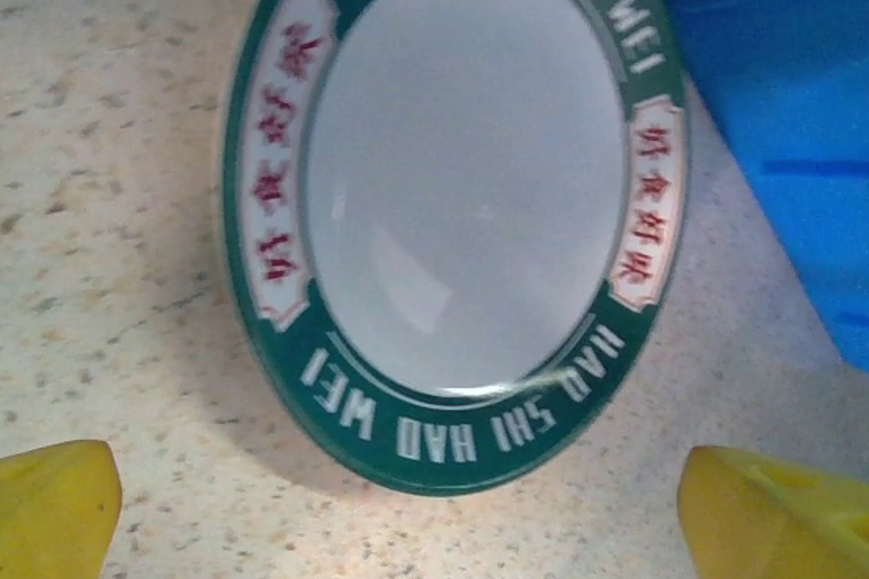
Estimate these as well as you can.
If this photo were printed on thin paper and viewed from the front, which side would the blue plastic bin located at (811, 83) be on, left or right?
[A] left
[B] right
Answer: B
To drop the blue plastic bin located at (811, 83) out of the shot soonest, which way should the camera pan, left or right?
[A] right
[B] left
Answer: B
